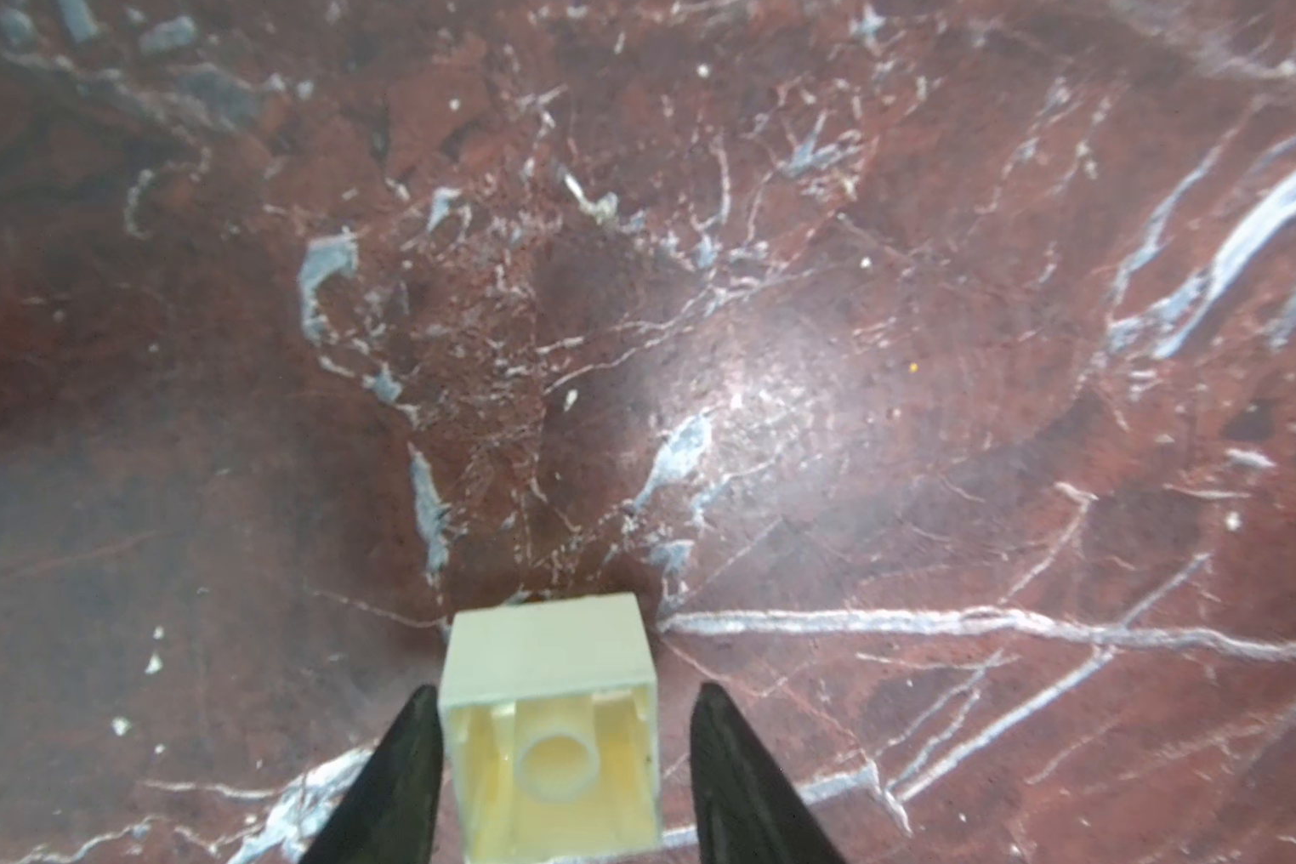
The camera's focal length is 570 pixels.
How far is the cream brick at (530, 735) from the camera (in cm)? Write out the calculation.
Real size ≈ 3.2 cm
Edges: (445, 746), (657, 720)
Size in the image = √((657 − 445)² + (746 − 720)²) = 214 px
Depth = focal length × real size / size in the image = 570 × 3.2 / 214 = 8.5 cm
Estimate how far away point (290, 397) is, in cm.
9.2
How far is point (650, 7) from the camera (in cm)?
8.0
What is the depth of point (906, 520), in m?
0.105
